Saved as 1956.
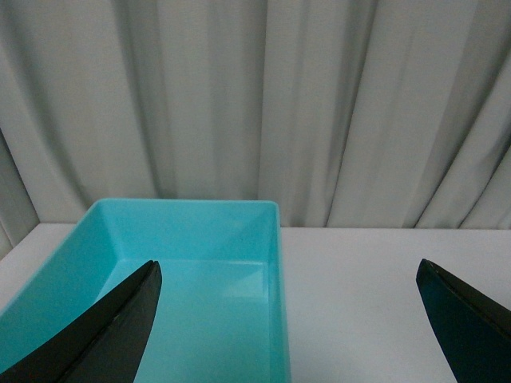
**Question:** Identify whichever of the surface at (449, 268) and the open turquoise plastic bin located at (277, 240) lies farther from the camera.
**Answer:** The surface at (449, 268)

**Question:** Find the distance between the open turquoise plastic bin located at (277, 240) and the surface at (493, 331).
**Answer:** 28.5 centimeters

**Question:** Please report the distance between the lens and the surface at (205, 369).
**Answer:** 33.2 centimeters

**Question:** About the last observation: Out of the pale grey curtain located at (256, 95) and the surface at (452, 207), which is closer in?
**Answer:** The pale grey curtain located at (256, 95)

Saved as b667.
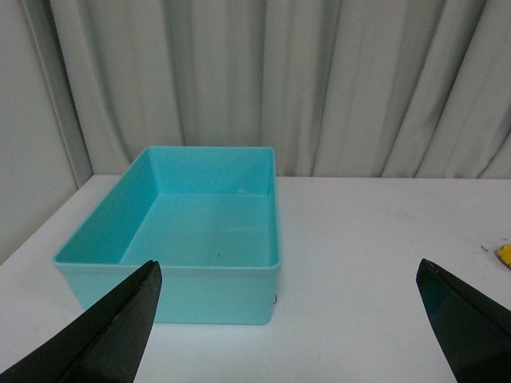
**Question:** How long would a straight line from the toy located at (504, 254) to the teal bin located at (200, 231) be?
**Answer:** 47.0 centimeters

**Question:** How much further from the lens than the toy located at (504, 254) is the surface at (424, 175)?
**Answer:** 20.1 centimeters

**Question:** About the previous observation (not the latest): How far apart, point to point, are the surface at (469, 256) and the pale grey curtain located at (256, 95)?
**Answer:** 41.0 centimeters

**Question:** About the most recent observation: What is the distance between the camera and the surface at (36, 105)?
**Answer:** 52.4 centimeters

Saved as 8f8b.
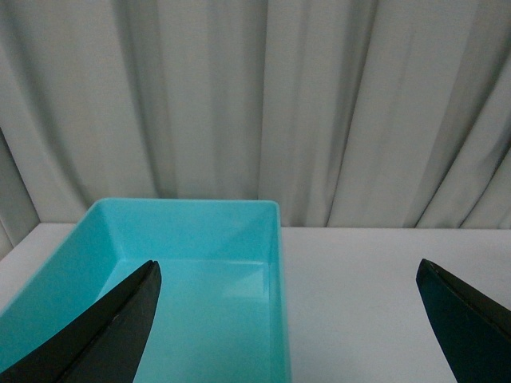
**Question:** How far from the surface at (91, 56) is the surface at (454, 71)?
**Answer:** 44.0 centimeters

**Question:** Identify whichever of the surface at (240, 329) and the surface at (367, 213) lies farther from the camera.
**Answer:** The surface at (367, 213)

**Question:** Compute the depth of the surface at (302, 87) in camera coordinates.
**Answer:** 40.8 centimeters

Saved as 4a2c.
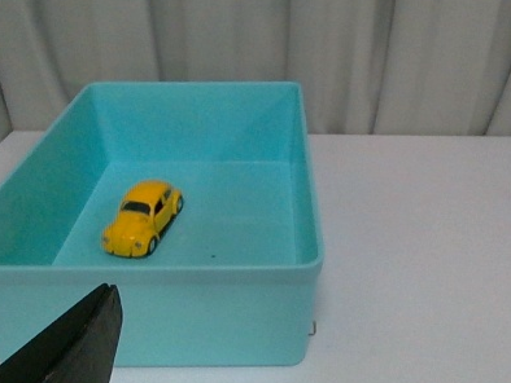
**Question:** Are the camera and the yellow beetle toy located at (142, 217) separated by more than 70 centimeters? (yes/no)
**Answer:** No

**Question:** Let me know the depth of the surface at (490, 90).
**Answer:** 63.7 centimeters

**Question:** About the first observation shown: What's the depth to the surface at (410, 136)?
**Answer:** 43.7 centimeters

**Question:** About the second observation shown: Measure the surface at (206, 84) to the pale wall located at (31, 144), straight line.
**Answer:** 30.7 centimeters

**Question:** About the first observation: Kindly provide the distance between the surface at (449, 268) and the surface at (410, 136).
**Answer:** 20.6 centimeters

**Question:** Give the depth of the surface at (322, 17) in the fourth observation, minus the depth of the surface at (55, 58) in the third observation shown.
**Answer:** 18.8 centimeters

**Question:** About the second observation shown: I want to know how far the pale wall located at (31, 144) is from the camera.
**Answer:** 51.4 centimeters

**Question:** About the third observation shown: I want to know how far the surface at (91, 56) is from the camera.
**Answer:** 37.8 centimeters

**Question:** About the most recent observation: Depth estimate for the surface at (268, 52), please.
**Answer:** 61.6 centimeters

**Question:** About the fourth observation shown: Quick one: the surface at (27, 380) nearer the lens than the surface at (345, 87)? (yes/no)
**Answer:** Yes

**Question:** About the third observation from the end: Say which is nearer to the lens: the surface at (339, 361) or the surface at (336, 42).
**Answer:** The surface at (339, 361)

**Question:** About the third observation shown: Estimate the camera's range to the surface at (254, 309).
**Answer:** 39.7 centimeters

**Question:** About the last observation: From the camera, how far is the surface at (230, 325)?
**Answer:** 35.3 centimeters

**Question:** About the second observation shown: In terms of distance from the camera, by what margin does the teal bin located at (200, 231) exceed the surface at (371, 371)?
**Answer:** 18.6 centimeters

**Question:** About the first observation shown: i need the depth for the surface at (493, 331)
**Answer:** 7.2 centimeters

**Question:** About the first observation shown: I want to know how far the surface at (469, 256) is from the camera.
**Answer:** 49.2 centimeters

